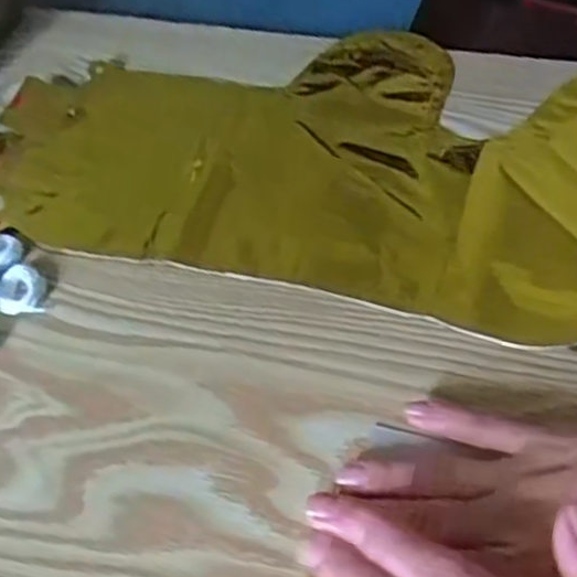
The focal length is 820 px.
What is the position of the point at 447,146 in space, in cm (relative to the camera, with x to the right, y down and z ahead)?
(9.3, -8.1, 46.9)

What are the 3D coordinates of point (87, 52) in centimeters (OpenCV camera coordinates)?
(-12.9, -15.6, 59.7)

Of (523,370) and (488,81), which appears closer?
(523,370)

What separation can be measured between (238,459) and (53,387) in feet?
0.35

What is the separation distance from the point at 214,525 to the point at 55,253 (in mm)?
198

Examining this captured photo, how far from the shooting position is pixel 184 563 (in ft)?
1.12

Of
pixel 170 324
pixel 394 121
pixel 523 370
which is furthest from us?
pixel 394 121

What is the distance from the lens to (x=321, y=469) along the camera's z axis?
1.165 ft

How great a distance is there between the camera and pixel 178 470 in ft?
1.22

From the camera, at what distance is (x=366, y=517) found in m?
0.29

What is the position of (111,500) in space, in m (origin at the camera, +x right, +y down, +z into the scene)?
(-0.075, 0.093, 0.367)

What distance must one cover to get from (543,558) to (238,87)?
0.37m

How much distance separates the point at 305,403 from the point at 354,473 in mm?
51

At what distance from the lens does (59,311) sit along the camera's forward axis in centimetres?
44.8

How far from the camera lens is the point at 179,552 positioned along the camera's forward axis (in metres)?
0.34

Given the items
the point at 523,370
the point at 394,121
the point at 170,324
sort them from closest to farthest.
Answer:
the point at 523,370 < the point at 170,324 < the point at 394,121

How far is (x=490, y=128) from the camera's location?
0.47 m

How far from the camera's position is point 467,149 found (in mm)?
461

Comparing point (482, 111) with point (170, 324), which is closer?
point (170, 324)

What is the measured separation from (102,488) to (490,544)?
175mm

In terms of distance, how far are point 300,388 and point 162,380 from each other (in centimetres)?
6.8

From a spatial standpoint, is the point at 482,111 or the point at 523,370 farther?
the point at 482,111

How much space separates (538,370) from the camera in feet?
1.19
